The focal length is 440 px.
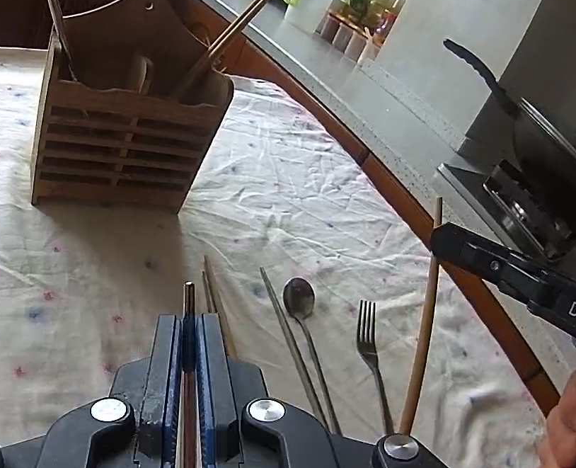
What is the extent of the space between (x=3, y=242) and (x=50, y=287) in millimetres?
54

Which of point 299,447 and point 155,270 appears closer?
point 299,447

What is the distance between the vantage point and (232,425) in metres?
0.072

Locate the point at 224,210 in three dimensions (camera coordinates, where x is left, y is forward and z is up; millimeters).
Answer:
(65, 444, 24)

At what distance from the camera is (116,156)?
1.078 ft

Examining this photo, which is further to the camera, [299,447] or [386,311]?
[386,311]

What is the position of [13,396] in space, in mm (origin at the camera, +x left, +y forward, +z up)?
(154, 205, -99)

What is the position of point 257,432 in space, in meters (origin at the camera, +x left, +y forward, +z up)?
(0.004, 0.072, -0.035)

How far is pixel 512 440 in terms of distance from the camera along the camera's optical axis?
1.320ft

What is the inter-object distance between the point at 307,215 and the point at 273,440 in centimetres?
45.1

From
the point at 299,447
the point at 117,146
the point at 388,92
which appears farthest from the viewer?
the point at 388,92

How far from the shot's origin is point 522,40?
0.780 metres

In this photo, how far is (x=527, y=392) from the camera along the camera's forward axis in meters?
0.478

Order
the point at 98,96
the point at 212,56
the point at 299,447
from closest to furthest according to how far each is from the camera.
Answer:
the point at 299,447 < the point at 98,96 < the point at 212,56

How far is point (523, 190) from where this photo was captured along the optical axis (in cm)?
74.6

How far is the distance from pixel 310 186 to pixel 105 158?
1.017 feet

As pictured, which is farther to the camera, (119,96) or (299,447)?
(119,96)

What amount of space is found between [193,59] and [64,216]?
179 mm

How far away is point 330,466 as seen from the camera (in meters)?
0.064

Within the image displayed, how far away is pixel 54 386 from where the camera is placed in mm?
226

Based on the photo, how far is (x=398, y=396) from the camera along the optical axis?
1.218ft

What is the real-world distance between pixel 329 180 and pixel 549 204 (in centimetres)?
45.7

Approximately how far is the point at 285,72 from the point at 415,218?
1.431 ft
